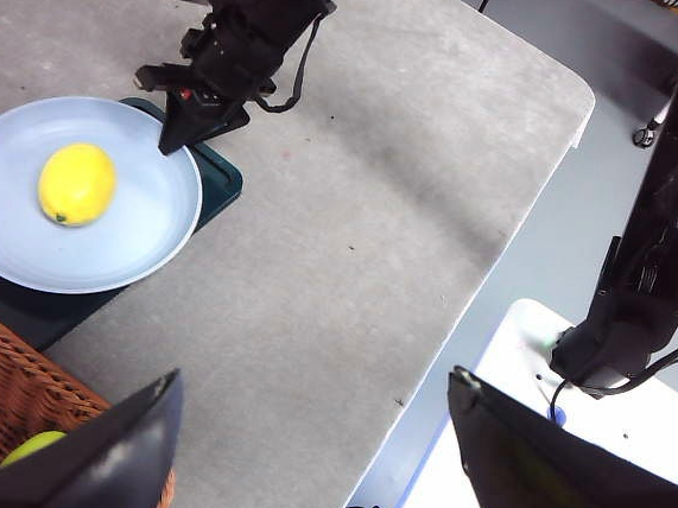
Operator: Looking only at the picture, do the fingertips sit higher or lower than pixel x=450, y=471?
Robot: higher
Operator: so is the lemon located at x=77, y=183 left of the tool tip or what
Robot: yes
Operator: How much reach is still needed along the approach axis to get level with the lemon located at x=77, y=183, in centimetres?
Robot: 34.6 cm
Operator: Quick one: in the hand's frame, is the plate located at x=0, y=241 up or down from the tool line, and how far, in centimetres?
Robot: down 5.8 cm
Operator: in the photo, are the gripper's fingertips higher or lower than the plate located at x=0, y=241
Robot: lower
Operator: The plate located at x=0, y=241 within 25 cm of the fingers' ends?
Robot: no
